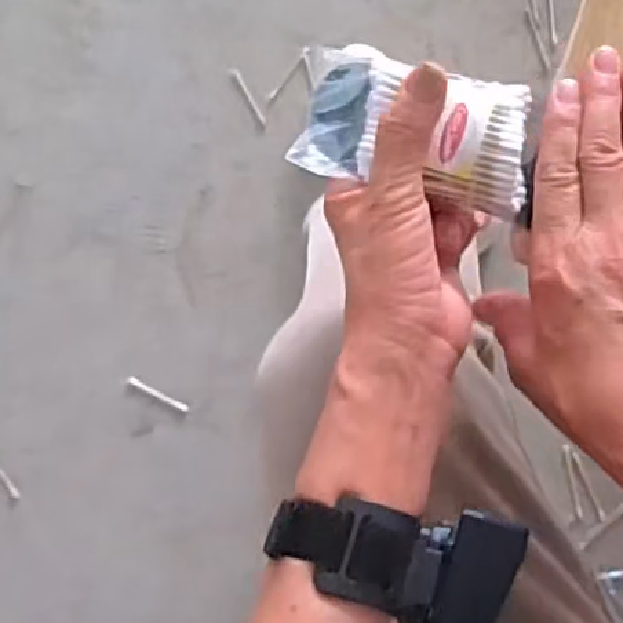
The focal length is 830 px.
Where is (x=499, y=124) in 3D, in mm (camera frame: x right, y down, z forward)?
(87, -86, 365)

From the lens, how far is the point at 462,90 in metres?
0.37

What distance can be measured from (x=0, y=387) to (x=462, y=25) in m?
0.64

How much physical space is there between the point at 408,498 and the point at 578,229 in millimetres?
133

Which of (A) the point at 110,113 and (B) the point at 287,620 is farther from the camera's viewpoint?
(A) the point at 110,113

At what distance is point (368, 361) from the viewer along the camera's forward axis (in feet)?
1.14

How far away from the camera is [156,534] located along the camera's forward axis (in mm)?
933

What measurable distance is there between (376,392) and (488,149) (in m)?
0.12

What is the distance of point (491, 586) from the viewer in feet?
1.15

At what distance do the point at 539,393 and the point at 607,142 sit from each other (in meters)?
0.12

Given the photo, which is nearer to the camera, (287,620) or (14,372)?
(287,620)

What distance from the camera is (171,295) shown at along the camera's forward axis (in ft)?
3.08

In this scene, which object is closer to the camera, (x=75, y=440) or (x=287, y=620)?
(x=287, y=620)

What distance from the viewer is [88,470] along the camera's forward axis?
37.40 inches

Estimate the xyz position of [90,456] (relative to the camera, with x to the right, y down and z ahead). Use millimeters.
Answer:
(-225, 148, 950)

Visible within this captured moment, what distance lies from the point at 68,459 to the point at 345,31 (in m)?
0.56

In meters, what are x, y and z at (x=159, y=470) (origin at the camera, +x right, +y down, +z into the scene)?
(-0.152, 0.163, 0.938)

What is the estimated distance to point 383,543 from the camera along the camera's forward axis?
33.1cm

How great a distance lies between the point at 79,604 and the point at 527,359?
720 millimetres

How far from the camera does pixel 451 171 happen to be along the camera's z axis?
1.203 feet

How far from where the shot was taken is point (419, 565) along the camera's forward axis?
1.128ft
